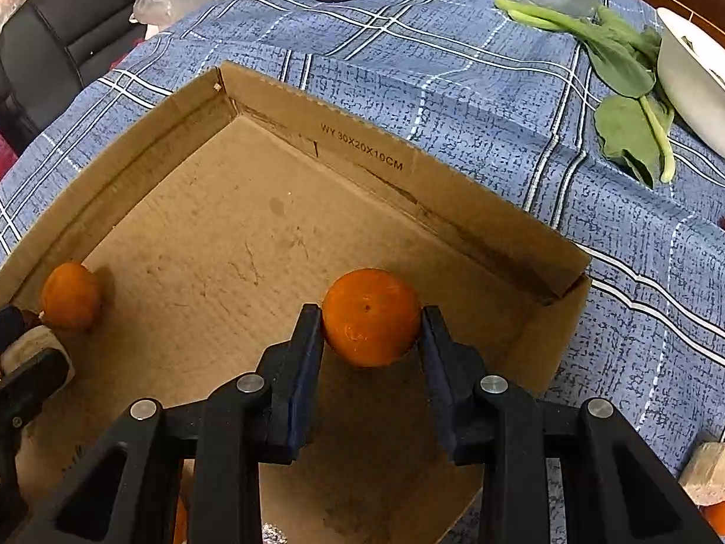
**Question:** Looking at this image, is the orange near x=370, y=307 too wide for a gripper whose fingers open to 6cm?
A: Yes B: No
**Answer:** B

**Question:** Keeping the orange near x=370, y=307 where it is, which way must the cardboard box near x=223, y=214 be moved to reach it, right or left?
A: left B: right
**Answer:** B

**Question:** If the robot picked up the orange near x=370, y=307, which way would it have to carry it in the image to reach the cardboard box near x=223, y=214, down or up?
A: up B: down
**Answer:** A

**Question:** The orange near x=370, y=307 is fixed in place. Closer to the camera or farther from it: which way does the cardboard box near x=223, y=214 have to go to reach it?
A: closer B: farther
**Answer:** A

